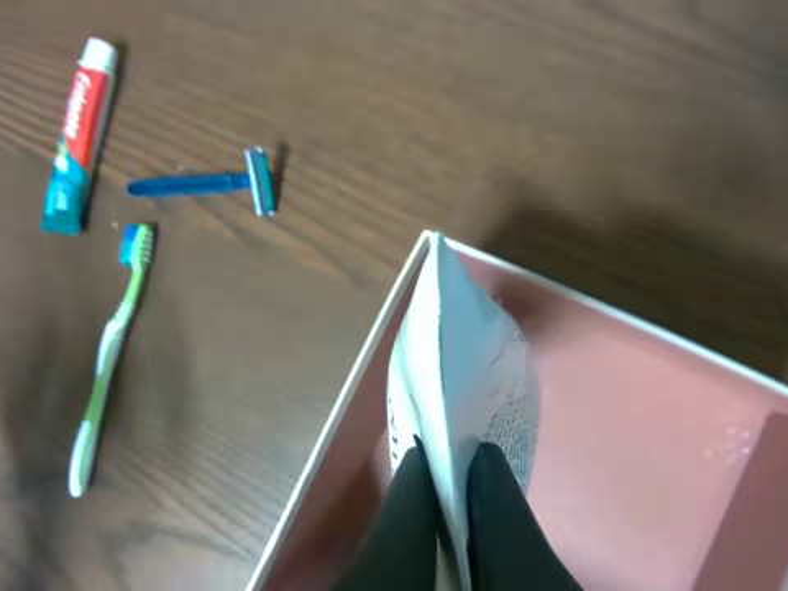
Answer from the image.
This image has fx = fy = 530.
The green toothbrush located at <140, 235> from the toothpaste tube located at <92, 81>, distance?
about 0.124 meters
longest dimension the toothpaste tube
about 0.145 meters
